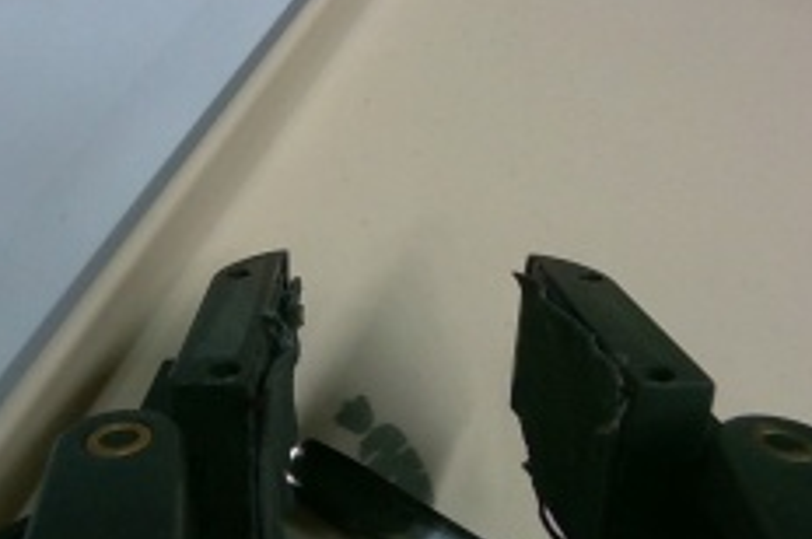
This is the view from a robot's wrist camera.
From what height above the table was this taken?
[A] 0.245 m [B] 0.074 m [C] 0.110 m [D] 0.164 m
C
